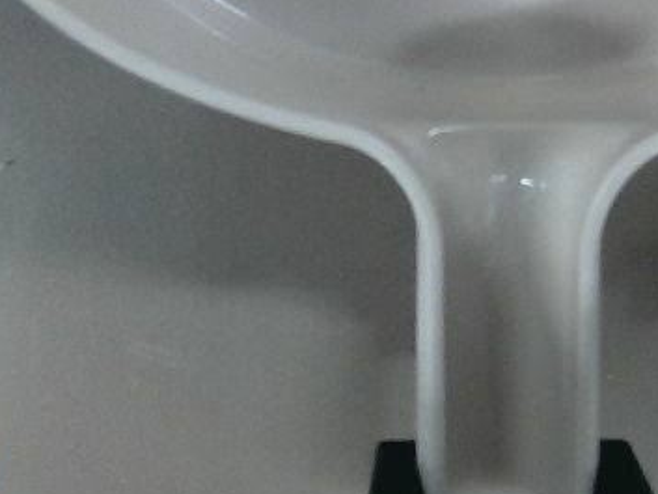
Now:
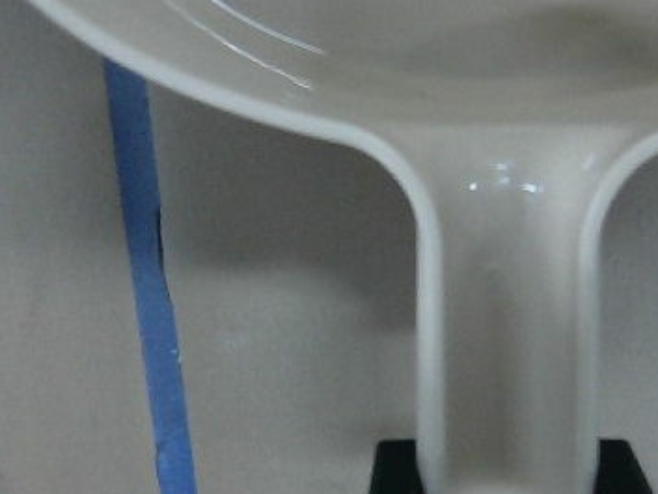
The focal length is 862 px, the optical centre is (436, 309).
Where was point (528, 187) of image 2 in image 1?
moved
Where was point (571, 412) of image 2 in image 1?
moved
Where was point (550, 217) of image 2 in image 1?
moved
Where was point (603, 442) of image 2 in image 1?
on the gripper
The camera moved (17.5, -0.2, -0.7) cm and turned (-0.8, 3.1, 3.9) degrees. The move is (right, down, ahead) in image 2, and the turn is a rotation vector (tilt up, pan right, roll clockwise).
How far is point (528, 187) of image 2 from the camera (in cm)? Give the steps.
Same point in image 1: it moved, so can't triangulate
Depth ~ 14.8 cm
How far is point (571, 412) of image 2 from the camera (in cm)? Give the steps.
Same point in image 1: it moved, so can't triangulate
Depth ~ 14.5 cm
